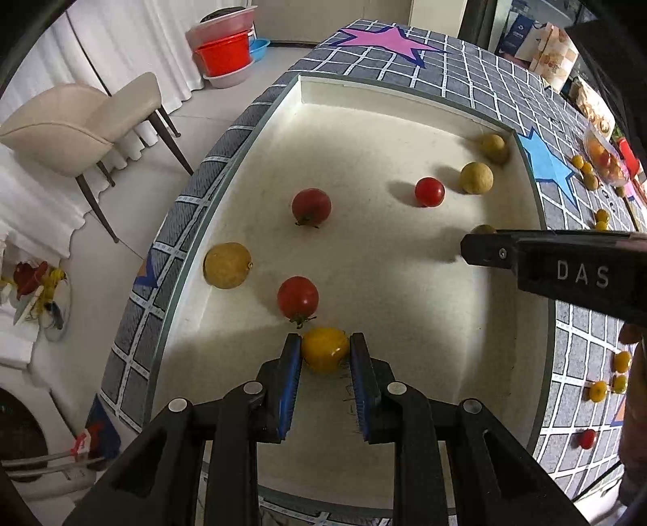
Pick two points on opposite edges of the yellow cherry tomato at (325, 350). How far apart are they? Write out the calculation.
Actual size ≈ 2.2 cm
Edges: (325, 327), (325, 372)
Size in pixels = 372 − 327 = 45 px
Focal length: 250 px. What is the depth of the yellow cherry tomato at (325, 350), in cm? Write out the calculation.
Depth = focal length × actual size / size in pixels = 250 × 2.2 / 45 = 12.2 cm
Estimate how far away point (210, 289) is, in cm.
13.7
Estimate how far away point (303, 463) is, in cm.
10.9
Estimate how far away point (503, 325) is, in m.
0.131
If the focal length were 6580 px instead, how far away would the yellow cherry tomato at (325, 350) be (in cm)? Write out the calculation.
Depth = focal length × actual size / size in pixels = 6580 × 2.2 / 45 = 321.7 cm
